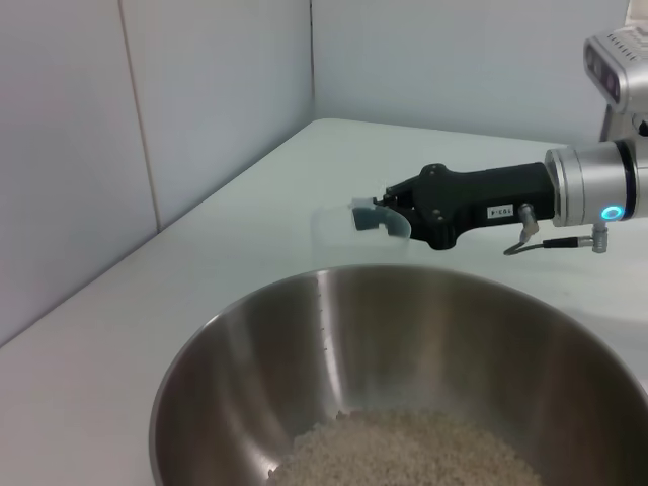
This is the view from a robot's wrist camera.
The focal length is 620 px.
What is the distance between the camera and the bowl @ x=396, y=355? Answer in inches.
15.2 in
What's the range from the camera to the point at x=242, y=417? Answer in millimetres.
346 mm
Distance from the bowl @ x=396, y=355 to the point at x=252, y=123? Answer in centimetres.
44.4 cm
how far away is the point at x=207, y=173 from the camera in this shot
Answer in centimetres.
67.5 cm
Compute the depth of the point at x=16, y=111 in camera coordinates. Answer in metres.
0.433 m
